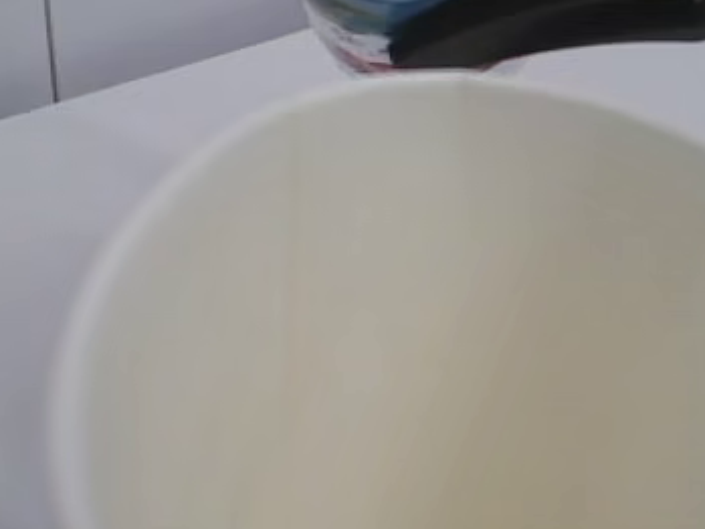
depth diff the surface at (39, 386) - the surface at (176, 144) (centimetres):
-15
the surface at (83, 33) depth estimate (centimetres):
46
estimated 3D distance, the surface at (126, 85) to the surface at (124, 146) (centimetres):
7
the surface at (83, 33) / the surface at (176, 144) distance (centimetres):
8
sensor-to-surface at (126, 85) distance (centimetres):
47
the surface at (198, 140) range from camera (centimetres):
43
